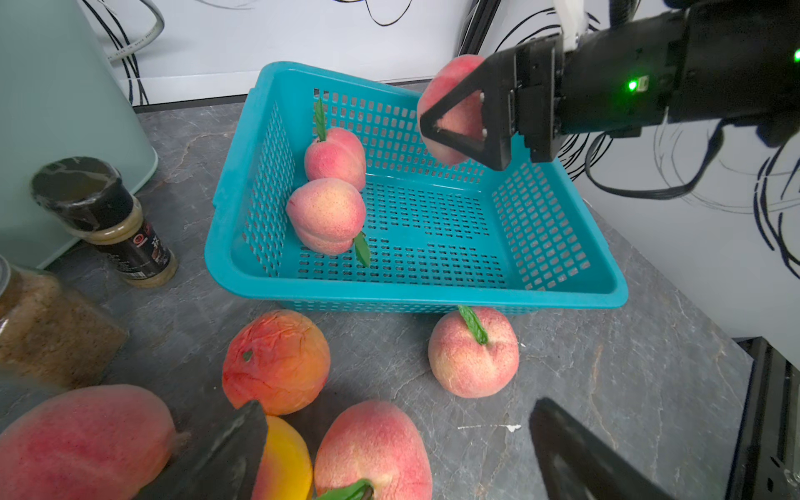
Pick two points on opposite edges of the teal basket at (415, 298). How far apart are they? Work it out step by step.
Physical size ≈ 36.0 cm
Edges: (223, 169), (616, 263)
Apparent size = √((616 − 223)² + (263 − 169)²) = 404 px
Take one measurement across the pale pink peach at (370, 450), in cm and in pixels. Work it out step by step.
Physical size ≈ 7.0 cm
Edges: (318, 450), (425, 450)
Apparent size = 425 − 318 = 107 px
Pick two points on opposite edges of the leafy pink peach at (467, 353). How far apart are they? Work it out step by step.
Physical size ≈ 7.8 cm
Edges: (429, 361), (518, 343)
Apparent size = √((518 − 429)² + (361 − 343)²) = 91 px
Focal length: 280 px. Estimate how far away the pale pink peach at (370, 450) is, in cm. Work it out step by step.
Distance from the camera = focal length × physical size ÷ apparent size = 280 × 7.0 ÷ 107 = 18.3 cm
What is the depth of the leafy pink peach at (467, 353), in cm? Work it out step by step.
Distance from the camera = focal length × physical size ÷ apparent size = 280 × 7.8 ÷ 91 = 24.0 cm
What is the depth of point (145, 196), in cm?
29.3
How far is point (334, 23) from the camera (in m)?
0.478
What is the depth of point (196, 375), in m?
0.225
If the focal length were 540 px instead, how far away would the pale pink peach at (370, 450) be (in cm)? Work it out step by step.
Distance from the camera = focal length × physical size ÷ apparent size = 540 × 7.0 ÷ 107 = 35.3 cm
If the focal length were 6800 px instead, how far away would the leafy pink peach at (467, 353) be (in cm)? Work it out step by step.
Distance from the camera = focal length × physical size ÷ apparent size = 6800 × 7.8 ÷ 91 = 582.9 cm
